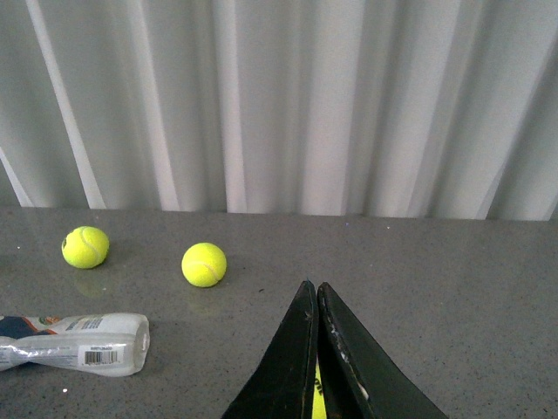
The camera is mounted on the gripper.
Depth estimate for point (530, 259), please. No need to be exact.

Approximately 62 centimetres.

i need the depth for point (146, 148)
No need to be exact.

Approximately 68 centimetres.

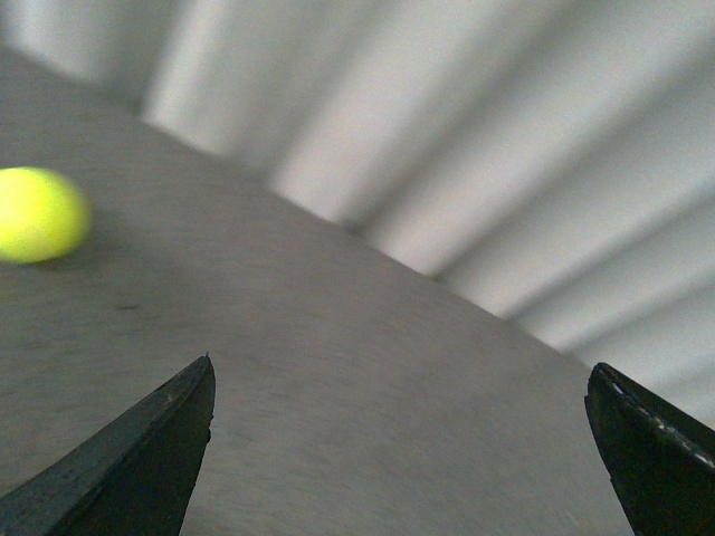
Depth estimate for point (184, 377), please. No need to be exact.

Approximately 9 centimetres.

i need the depth for point (410, 297)
No need to be exact.

Approximately 58 centimetres.

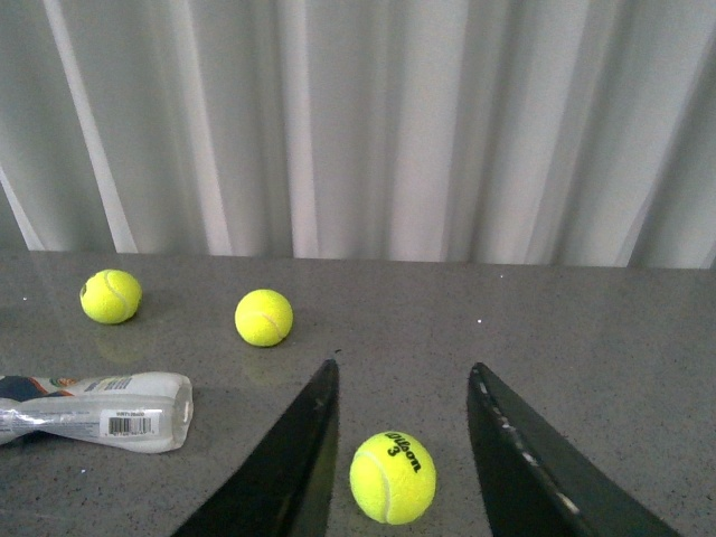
Depth estimate for point (69, 66), please. No need to be exact.

Approximately 56 centimetres.

i need the depth for point (26, 350)
No need to be exact.

Approximately 52 centimetres.

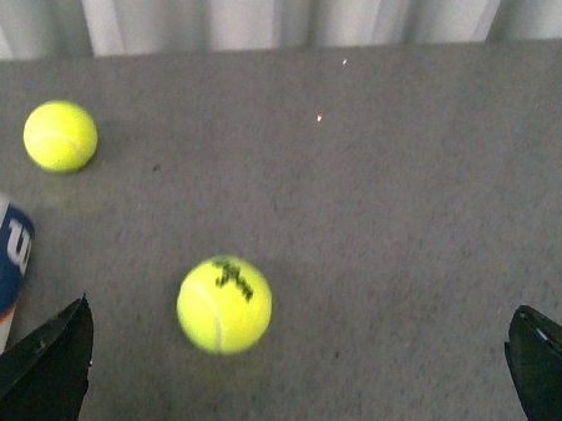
Depth estimate for point (342, 86), please. No need to be exact.

Approximately 62 centimetres.

i need the depth for point (408, 234)
No need to be exact.

Approximately 46 centimetres.

